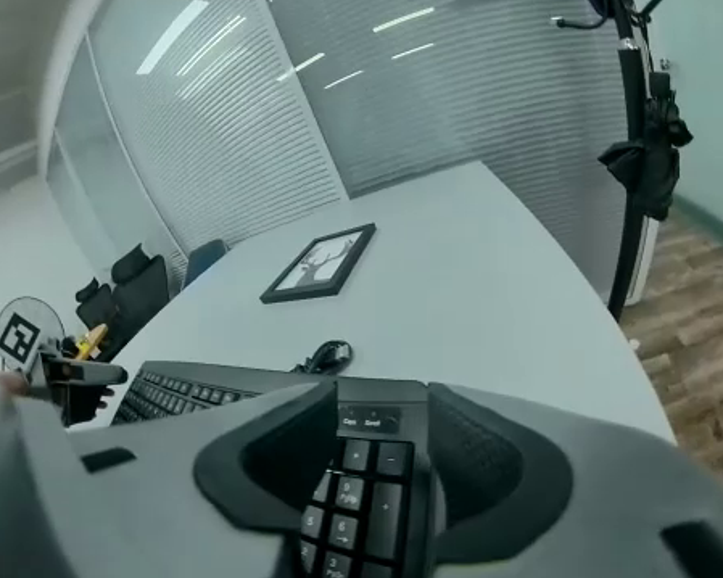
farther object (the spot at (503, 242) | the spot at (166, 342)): The spot at (166, 342)
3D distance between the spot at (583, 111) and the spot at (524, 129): 20.0 cm
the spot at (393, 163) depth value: 69.5 cm
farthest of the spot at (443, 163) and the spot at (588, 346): The spot at (443, 163)
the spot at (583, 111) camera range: 41.3 cm
